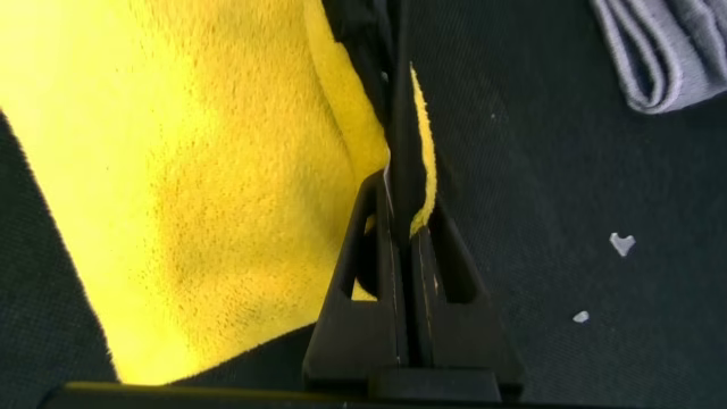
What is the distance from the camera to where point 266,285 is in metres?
0.15

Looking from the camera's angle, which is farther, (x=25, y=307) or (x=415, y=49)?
(x=415, y=49)

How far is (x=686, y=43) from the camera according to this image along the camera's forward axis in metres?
0.18

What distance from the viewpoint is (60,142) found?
0.14 m

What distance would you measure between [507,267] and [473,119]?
74 millimetres

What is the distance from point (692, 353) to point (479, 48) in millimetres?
209

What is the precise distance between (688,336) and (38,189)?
326 mm

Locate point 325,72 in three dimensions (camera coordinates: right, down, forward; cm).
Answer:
(-1.3, -5.3, 14.8)

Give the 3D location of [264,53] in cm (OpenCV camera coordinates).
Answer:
(-3.8, -6.1, 15.0)

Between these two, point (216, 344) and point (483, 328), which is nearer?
point (483, 328)

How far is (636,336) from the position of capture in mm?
198

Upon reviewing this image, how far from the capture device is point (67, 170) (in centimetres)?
13.6

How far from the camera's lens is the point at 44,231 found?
0.446 ft

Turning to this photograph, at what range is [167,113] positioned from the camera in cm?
14.1

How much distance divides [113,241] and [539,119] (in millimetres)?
201

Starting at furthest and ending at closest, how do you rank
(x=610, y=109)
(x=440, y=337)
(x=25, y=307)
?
(x=610, y=109) → (x=25, y=307) → (x=440, y=337)

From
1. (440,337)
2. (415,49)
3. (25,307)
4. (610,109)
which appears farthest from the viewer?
(610,109)

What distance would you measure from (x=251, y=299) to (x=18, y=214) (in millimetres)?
90

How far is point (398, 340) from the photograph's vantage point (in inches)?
2.82

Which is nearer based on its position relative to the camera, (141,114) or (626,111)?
(141,114)

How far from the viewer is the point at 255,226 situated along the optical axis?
14.9cm

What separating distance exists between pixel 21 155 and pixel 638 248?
29.1cm

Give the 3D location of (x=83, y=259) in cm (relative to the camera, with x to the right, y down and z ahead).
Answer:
(-10.3, 2.1, 13.8)
